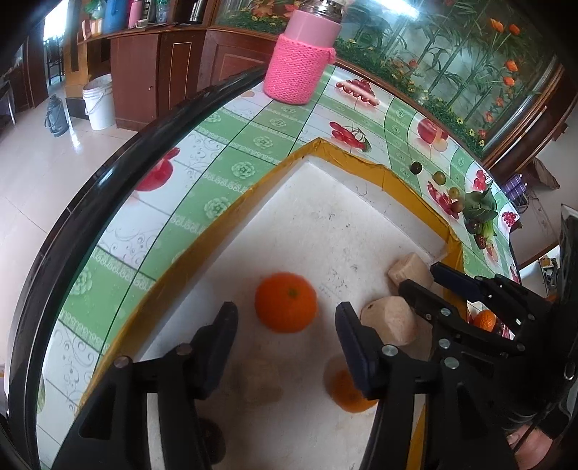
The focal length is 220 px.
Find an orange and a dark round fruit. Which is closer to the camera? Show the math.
Orange: pixel (285, 300), depth ≈ 10.9 cm
Dark round fruit: pixel (416, 167), depth ≈ 28.9 cm
Compare the depths: 10.9 < 28.9
Closer: orange
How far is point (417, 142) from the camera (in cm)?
36.7
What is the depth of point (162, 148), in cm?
16.0
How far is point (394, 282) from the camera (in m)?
0.163
